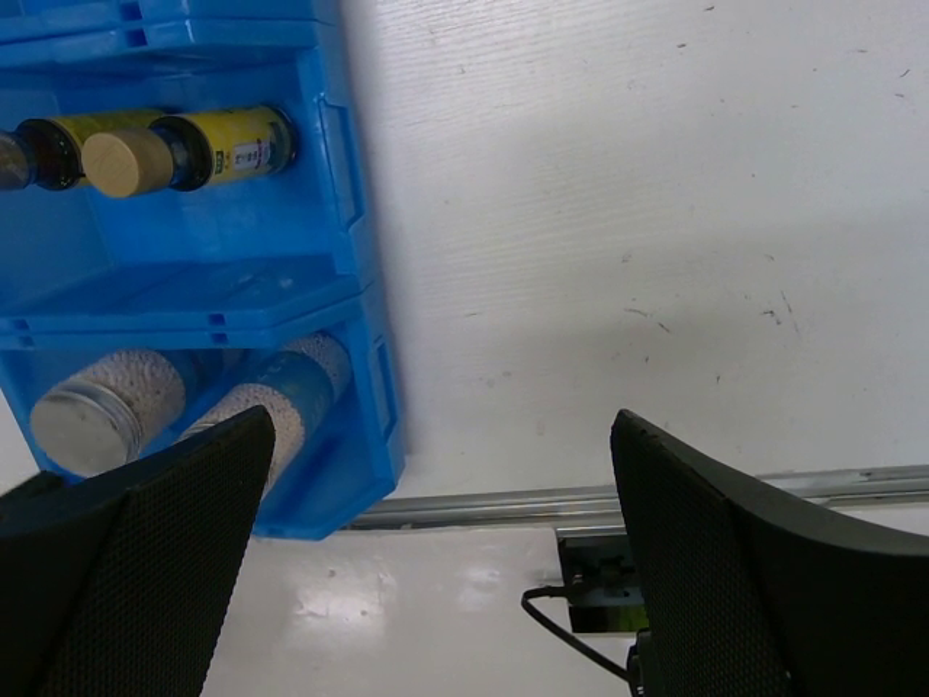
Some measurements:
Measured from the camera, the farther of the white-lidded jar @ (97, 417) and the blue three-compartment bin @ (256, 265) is the blue three-compartment bin.
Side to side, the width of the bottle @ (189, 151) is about 4 centimeters.
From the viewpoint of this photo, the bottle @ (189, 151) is 28 centimeters away.
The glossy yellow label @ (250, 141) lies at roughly 32 centimeters from the camera.
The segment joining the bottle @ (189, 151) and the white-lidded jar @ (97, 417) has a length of 15 centimeters.
